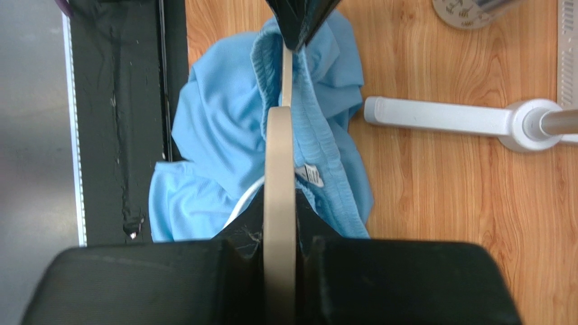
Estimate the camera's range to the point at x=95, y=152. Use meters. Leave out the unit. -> 0.383
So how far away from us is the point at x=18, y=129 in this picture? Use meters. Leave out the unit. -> 0.393
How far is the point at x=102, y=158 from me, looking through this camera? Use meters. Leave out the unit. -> 0.382
